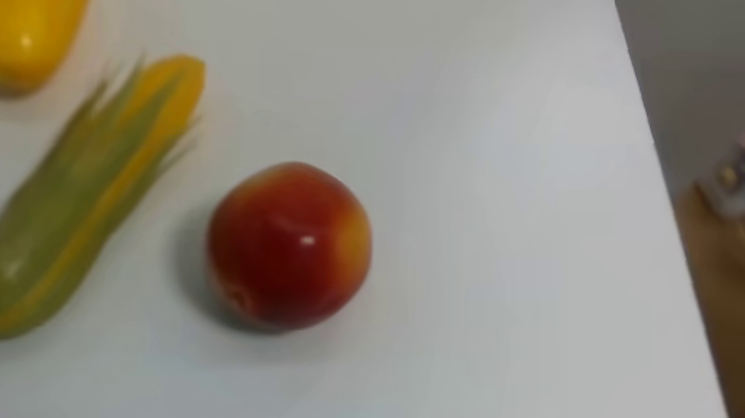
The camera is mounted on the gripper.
**Question:** How wide does the hand have to open to take the red apple?
**Answer:** 7.8 cm

**Question:** In the actual world, the red apple seen at x=290, y=246 is how far from the corn ear seen at x=73, y=205?
**Answer:** 11.0 cm

**Question:** Can you see whether the yellow-orange mango or the red apple is farther from the camera?
**Answer:** The yellow-orange mango

**Question:** Need depth of the corn ear from the camera.
**Answer:** 42.5 cm

